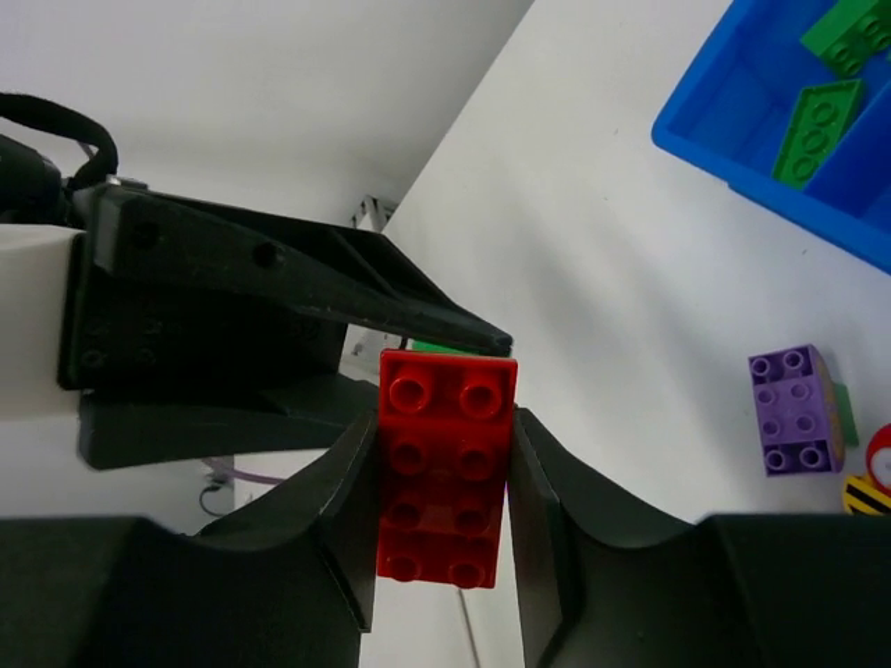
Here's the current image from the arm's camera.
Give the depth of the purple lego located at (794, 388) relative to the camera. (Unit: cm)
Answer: approximately 27 cm
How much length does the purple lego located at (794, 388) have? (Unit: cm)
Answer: approximately 6 cm
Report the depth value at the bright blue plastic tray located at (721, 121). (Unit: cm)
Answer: approximately 32 cm
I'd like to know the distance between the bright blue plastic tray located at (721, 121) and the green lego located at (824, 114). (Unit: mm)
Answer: approximately 55 mm
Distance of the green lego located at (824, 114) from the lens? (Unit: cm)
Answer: approximately 31 cm
